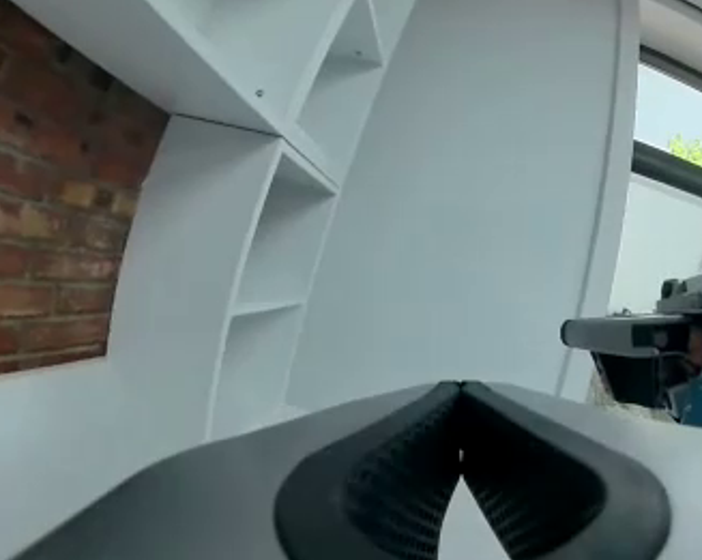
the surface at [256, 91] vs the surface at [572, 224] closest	the surface at [256, 91]
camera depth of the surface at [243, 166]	461 millimeters
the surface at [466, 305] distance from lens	963 millimeters
